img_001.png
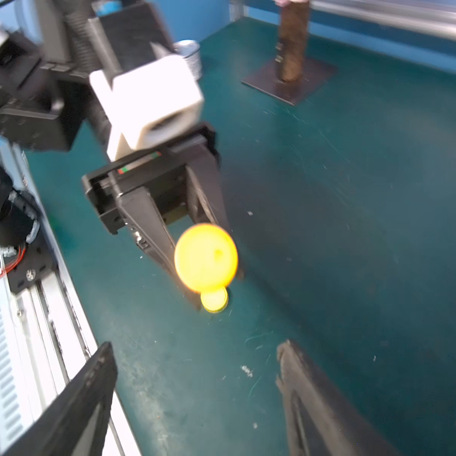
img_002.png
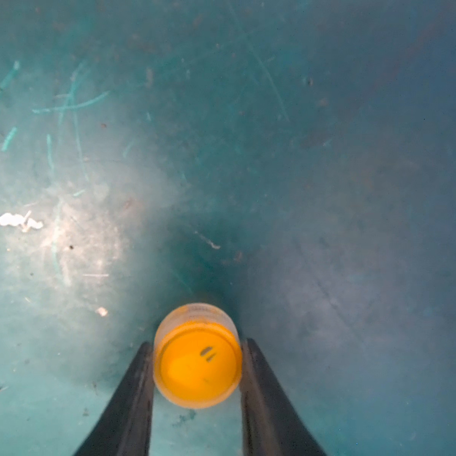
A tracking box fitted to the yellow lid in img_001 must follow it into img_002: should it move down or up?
down
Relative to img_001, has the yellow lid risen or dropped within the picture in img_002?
dropped
